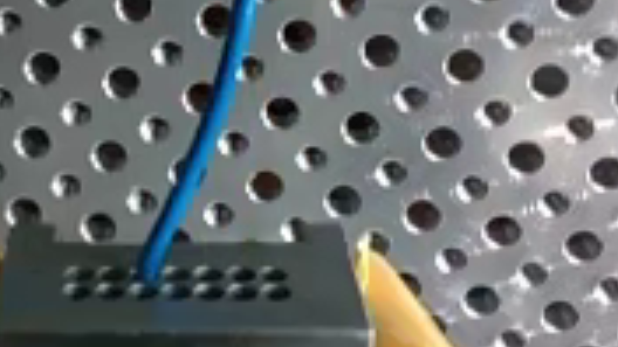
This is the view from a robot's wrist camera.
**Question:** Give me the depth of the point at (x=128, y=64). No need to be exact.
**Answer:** The camera is 26 cm from the point at (x=128, y=64).

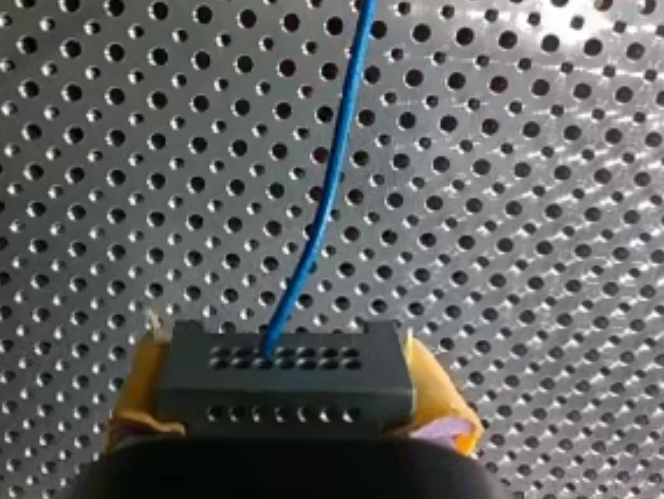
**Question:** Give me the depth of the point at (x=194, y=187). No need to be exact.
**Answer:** The camera is 35 cm from the point at (x=194, y=187).

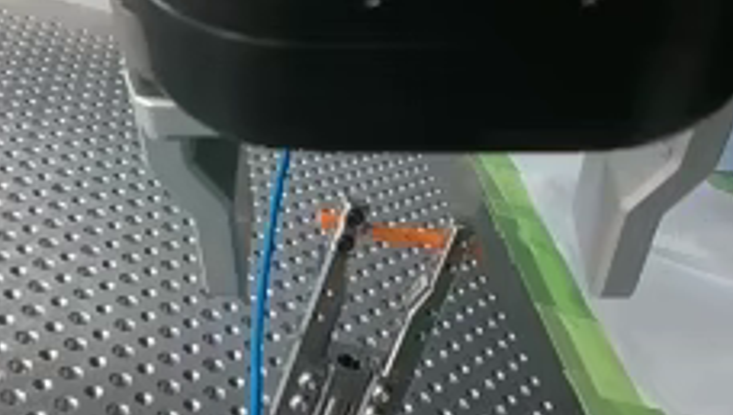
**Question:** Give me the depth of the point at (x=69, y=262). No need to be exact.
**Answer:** The camera is 47 cm from the point at (x=69, y=262).

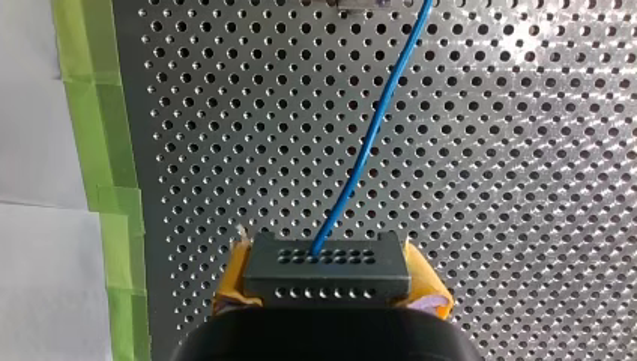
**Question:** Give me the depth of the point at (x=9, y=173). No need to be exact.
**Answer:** The camera is 42 cm from the point at (x=9, y=173).

